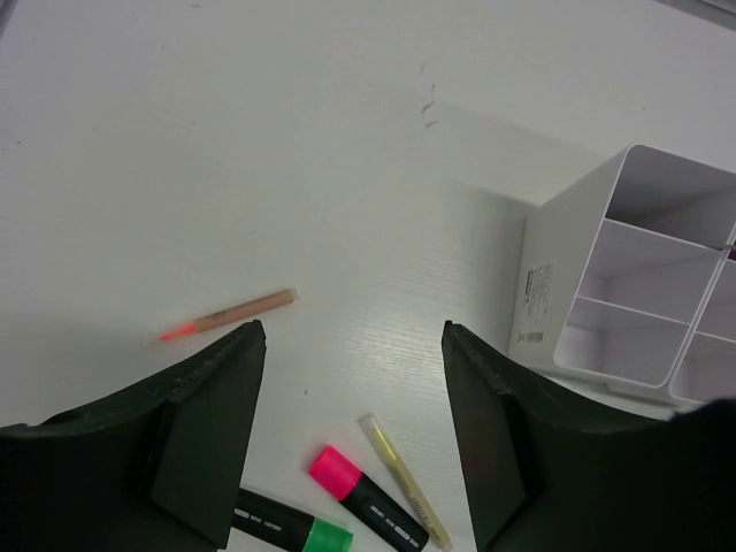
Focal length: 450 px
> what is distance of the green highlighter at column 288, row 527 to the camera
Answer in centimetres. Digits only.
31.7
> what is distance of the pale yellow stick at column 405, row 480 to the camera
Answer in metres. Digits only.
0.346
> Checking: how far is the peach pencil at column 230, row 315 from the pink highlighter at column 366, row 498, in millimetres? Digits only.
170
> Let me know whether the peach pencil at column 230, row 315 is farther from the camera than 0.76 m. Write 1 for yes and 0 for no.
0
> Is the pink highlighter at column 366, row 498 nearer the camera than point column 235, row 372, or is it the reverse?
point column 235, row 372
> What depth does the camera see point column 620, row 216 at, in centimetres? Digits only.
38.7
